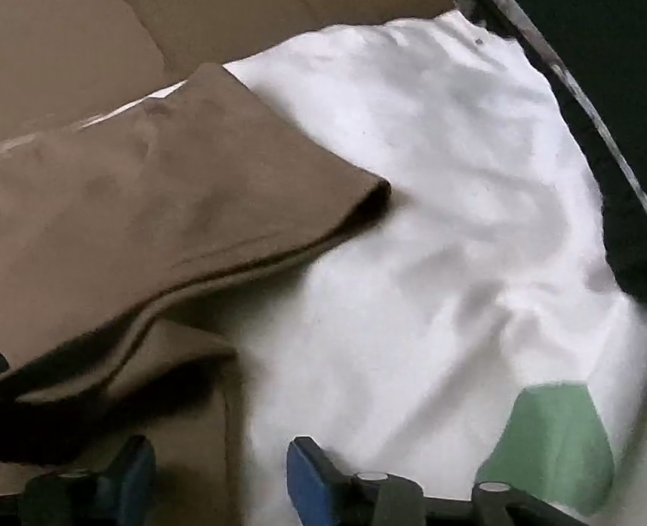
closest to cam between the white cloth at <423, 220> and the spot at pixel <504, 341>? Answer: the spot at pixel <504, 341>
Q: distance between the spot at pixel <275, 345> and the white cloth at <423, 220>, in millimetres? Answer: 71 mm
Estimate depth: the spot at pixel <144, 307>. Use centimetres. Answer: 17.7 cm
